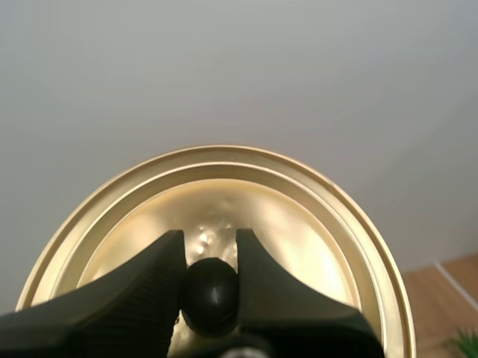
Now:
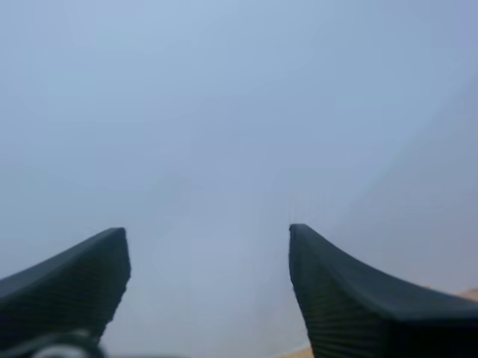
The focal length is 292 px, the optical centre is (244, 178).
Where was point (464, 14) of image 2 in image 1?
[386, 139]
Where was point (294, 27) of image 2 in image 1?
[291, 145]
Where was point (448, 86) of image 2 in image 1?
[376, 171]
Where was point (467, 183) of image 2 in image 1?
[387, 219]
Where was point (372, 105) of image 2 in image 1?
[331, 180]
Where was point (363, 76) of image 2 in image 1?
[327, 166]
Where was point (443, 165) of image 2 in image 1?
[372, 210]
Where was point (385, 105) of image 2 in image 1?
[339, 180]
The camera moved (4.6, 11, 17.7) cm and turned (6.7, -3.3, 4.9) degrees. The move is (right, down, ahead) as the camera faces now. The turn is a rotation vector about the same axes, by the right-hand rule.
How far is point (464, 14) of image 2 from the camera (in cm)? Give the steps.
In image 1: (386, 139)
Lens distortion: small
Without the rotation = (386, 139) rotated by (-6.7, 3.3, -4.9) degrees = (403, 160)
Shift in y = 160 - 14 = 146 px
Pixels from centre = 160 - 178 = -18 px
Depth = (focal length * move down - pixels from centre * move ahead) / shift = (292 * 11 - (-18) * 17.7) / 146 = (3212 - (-318.6)) / 146 = 3530.6 / 146 = 24.2 cm
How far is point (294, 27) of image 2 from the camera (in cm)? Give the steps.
In image 1: (291, 145)
Lens distortion: small
Without the rotation = (291, 145) rotated by (-6.7, 3.3, -4.9) degrees = (306, 174)
Shift in y = 174 - 27 = 147 px
Pixels from centre = 174 - 178 = -4 px
Depth = (focal length * move down - pixels from centre * move ahead) / shift = (292 * 11 - (-4) * 17.7) / 147 = (3212 - (-70.8)) / 147 = 3282.8 / 147 = 22.3 cm
